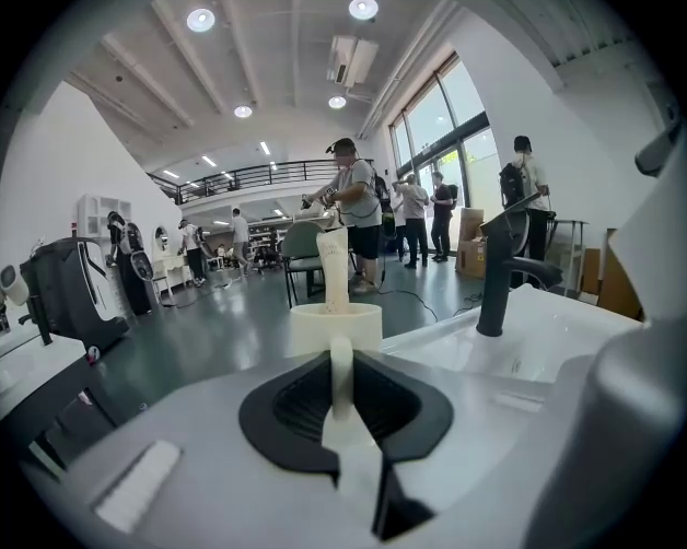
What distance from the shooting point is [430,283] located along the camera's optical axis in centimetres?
193.1

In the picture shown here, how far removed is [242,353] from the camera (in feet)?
3.088

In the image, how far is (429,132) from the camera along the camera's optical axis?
3.189 metres

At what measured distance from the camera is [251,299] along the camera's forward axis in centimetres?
204.3

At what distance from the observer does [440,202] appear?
277.2 centimetres

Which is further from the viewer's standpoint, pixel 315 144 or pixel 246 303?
pixel 315 144

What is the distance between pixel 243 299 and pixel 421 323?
84.52 inches

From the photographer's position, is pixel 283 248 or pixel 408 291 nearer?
pixel 283 248

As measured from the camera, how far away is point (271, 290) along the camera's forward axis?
2356 millimetres

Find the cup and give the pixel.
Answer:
(336, 320)

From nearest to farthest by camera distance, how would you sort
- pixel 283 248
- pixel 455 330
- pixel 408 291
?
1. pixel 455 330
2. pixel 283 248
3. pixel 408 291

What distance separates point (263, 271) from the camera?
4.147 metres

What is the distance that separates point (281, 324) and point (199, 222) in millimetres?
6771

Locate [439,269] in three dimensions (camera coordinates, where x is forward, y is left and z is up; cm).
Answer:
(253.1, -158.7, 8.0)

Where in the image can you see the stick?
[333, 269]

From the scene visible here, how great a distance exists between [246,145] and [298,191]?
312.2 cm

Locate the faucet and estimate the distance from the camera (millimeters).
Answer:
(498, 275), 187 millimeters

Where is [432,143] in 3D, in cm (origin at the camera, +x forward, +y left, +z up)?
(313.2, -218.1, 319.4)

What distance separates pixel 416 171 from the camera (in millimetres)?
4030

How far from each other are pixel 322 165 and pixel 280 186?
5.914 feet
